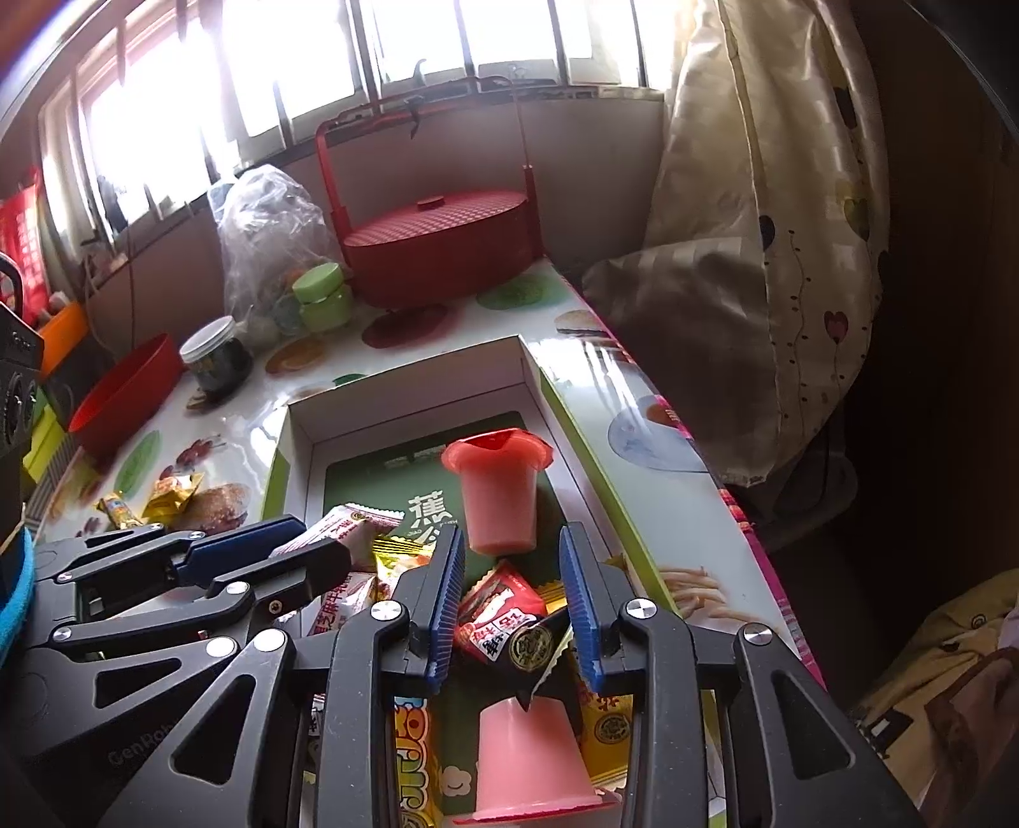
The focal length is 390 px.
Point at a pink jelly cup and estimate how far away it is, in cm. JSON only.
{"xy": [497, 467], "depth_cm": 15.3}
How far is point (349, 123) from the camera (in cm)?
39.3
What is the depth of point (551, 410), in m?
0.20
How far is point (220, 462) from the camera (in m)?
0.24
